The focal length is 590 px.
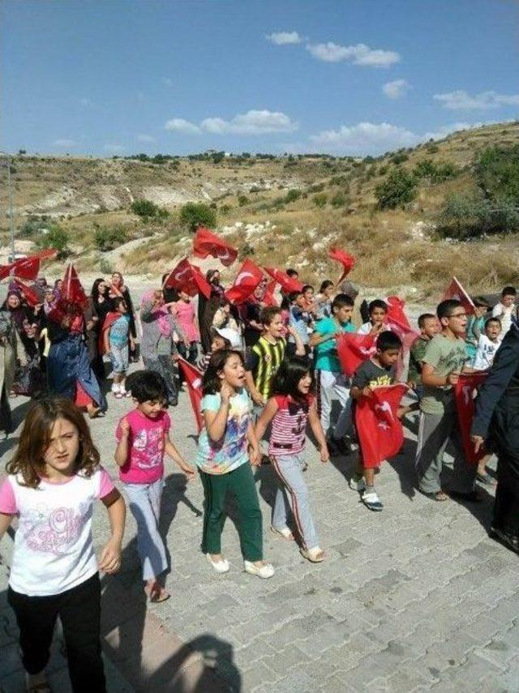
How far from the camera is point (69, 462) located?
2.49m

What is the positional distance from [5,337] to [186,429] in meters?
2.52

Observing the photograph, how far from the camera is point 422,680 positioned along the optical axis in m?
3.28

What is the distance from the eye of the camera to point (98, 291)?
889 cm

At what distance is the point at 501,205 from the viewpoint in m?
26.0

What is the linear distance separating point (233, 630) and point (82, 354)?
4.62m

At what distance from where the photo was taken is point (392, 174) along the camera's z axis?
3338cm

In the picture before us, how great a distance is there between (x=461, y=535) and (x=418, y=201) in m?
29.7

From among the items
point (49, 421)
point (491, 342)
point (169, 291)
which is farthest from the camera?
point (169, 291)

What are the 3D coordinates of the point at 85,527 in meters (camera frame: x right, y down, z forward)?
(-0.78, 0.82, 2.64)

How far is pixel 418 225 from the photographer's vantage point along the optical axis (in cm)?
2809

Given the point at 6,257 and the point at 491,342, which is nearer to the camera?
the point at 491,342

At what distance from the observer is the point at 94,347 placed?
878cm

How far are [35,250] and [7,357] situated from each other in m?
44.4

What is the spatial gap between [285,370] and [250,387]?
1.31m

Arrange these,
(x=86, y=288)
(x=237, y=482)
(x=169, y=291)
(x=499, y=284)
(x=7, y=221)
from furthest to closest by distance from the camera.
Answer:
(x=7, y=221) > (x=86, y=288) > (x=499, y=284) > (x=169, y=291) > (x=237, y=482)

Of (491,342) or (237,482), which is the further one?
(491,342)

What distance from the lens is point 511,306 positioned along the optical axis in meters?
8.03

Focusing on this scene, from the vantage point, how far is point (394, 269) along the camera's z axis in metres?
23.5

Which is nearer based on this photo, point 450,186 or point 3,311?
point 3,311

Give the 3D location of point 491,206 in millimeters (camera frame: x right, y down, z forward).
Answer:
(10445, -6329, 26422)

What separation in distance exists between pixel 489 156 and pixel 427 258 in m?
13.8

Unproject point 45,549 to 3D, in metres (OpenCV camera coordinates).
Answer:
(-0.93, 0.89, 2.55)
